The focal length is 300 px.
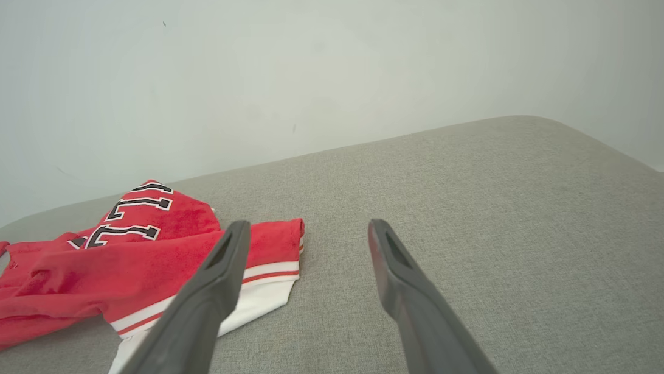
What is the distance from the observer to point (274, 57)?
1.824 feet

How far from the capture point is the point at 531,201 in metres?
0.29

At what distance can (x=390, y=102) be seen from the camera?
60.6cm

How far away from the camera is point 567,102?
2.033ft

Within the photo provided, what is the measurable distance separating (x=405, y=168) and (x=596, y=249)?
0.642ft

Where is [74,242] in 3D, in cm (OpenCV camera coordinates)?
(-24.1, 5.2, 26.1)

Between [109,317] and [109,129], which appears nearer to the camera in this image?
[109,317]

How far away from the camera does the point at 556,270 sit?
0.744 ft

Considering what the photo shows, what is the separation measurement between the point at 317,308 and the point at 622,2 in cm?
74.0

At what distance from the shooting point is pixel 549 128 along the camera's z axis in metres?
0.44

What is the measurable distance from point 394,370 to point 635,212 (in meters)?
0.26

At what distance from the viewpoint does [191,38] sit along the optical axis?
1.750 feet

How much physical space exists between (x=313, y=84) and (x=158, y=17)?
0.982ft

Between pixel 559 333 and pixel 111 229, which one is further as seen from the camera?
pixel 111 229

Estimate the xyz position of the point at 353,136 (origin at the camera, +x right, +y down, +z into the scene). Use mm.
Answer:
(45, -107, 638)

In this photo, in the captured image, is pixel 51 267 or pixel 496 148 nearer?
pixel 51 267

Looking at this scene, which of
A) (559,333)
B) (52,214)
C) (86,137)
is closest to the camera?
(559,333)

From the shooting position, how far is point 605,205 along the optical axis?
10.87 inches

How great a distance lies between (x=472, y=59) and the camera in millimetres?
572

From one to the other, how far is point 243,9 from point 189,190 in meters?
0.33

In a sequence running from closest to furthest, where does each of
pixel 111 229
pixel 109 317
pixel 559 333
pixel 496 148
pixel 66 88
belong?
pixel 559 333 → pixel 109 317 → pixel 111 229 → pixel 496 148 → pixel 66 88

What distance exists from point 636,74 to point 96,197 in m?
1.21

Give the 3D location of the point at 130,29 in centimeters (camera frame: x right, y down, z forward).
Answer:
(-36.6, -28.6, 52.0)
